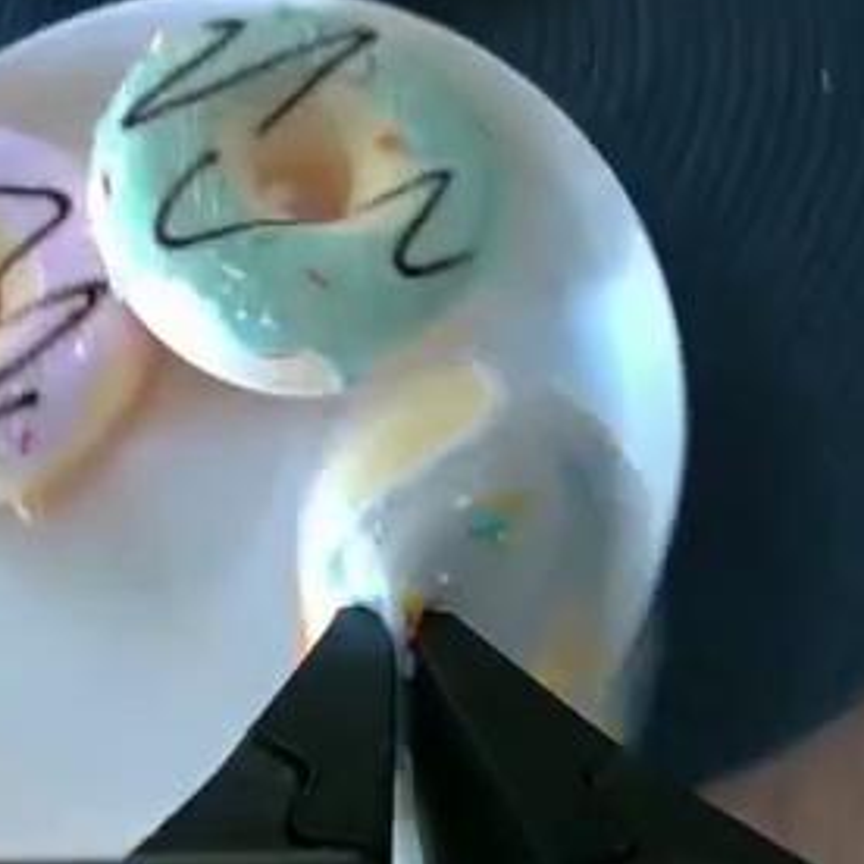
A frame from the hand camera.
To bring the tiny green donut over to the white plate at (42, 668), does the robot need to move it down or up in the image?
down
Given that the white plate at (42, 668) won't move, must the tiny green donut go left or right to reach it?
left
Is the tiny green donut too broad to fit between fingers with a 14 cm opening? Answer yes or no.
no
